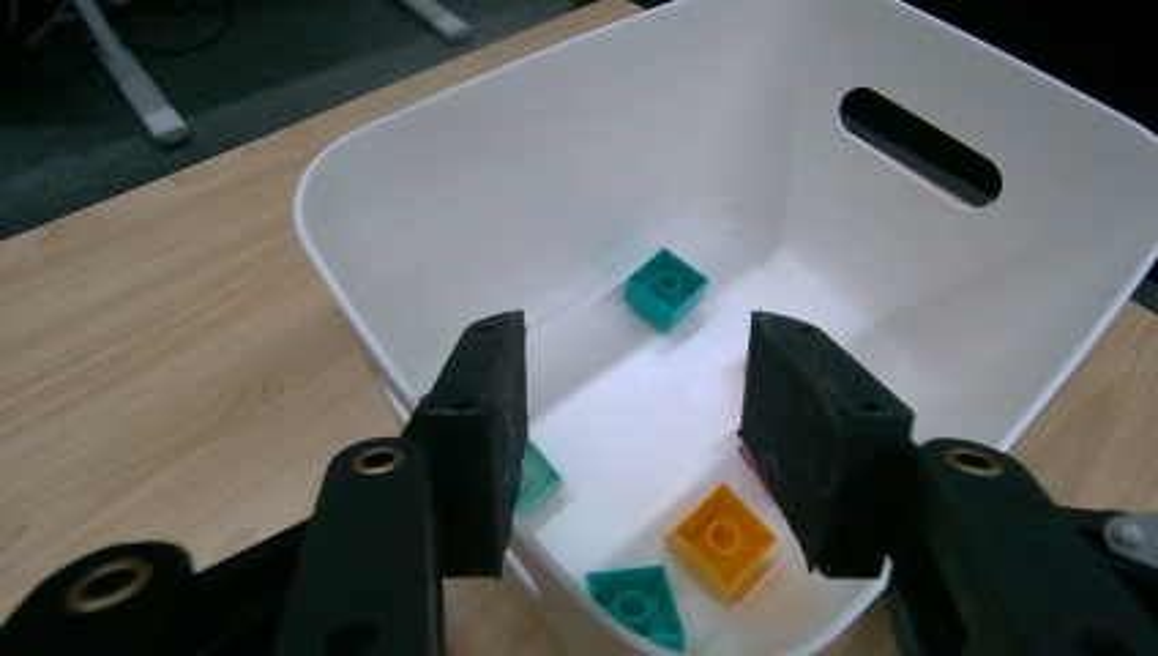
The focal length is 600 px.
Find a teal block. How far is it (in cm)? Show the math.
Position in the image: (665, 282)
Edge pixels: (640, 312), (686, 266)
Apparent size = √((686 − 640)² + (312 − 266)²) = 65 px
Actual size ≈ 3.4 cm
Distance from the camera = focal length × actual size / apparent size = 600 × 3.4 / 65 = 31.4 cm
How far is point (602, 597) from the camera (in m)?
0.225
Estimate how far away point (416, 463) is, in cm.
6.9
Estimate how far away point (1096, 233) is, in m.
0.224
